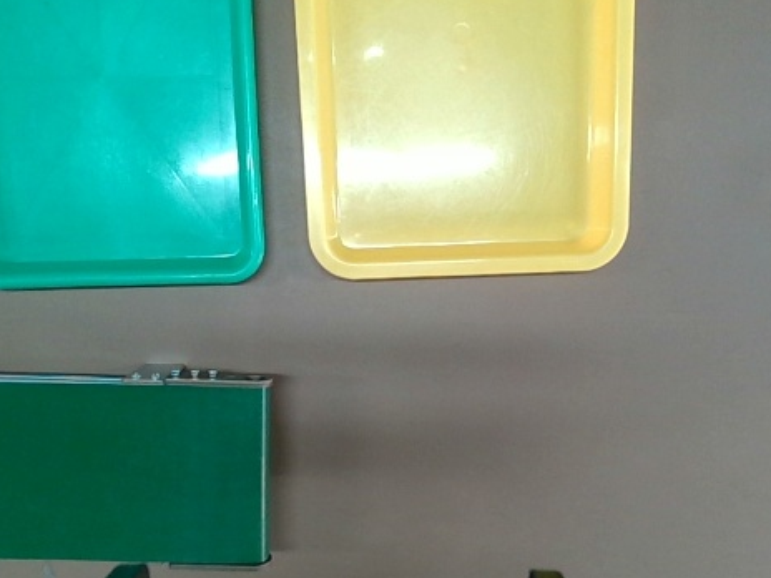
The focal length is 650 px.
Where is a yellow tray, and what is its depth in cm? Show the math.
Pixel: (467, 73)
Edge pixels: (303, 114), (628, 114)
Span in the image = 628 − 303 = 325 px
Physical span ≈ 26.3 cm
Depth = focal length × physical span ÷ span in the image = 650 × 26.3 ÷ 325 = 52.6 cm
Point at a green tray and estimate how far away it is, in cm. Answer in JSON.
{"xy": [93, 70], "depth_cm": 51.9}
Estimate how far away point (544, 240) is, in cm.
55.7
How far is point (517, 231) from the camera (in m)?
0.56
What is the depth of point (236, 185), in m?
0.54
